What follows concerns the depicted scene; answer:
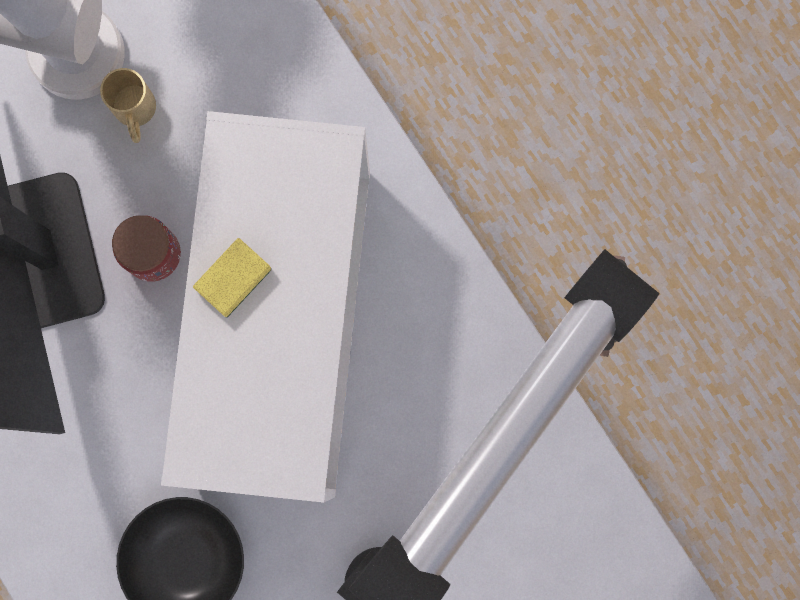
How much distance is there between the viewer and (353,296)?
1945 mm

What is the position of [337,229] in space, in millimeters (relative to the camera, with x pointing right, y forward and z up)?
(-80, 1693, 90)

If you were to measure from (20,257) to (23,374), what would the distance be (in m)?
0.208

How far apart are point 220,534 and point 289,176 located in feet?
1.792

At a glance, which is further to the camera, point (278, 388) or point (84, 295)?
point (84, 295)

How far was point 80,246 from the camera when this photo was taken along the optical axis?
6.421 ft

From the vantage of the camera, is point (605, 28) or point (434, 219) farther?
point (605, 28)

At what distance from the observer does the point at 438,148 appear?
9.061ft

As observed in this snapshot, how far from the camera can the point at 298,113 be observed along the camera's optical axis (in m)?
1.992

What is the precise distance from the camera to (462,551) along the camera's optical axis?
1.911 m

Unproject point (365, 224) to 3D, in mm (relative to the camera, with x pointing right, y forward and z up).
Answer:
(-51, 1970, 112)

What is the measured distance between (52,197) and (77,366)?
0.834 feet

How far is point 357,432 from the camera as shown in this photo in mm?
1932

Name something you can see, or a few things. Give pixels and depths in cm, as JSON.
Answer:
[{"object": "mug", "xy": [128, 99], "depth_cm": 199.1}, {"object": "bowl", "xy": [180, 553], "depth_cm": 190.7}]

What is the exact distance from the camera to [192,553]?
1907mm

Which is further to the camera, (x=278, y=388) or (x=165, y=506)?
(x=165, y=506)

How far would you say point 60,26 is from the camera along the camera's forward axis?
70.05 inches

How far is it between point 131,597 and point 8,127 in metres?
0.721
